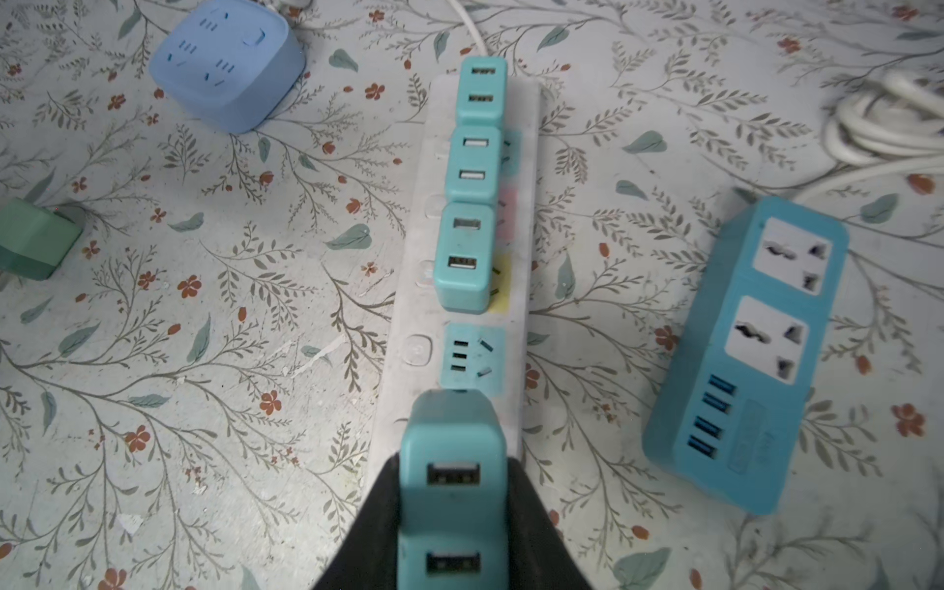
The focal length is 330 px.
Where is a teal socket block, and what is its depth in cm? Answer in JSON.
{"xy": [751, 358], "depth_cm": 17.0}
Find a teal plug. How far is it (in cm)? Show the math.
Position in the image: (453, 434)
Opposite edges: (399, 489), (507, 489)
Span in pixels = 507 − 399 = 108 px
Physical span ≈ 2.5 cm
Depth = focal length × physical span / span in pixels = 330 × 2.5 / 108 = 7.6 cm
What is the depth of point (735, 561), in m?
0.172
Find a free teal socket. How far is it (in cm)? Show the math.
Position in the image: (472, 358)
Opposite edges: (443, 356), (504, 362)
Span in pixels = √((504 − 443)² + (362 − 356)²) = 61 px
Physical span ≈ 3.3 cm
Depth = focal length × physical span / span in pixels = 330 × 3.3 / 61 = 17.9 cm
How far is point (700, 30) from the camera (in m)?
0.268
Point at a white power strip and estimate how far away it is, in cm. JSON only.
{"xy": [403, 398], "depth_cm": 17.8}
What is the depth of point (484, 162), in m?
0.162
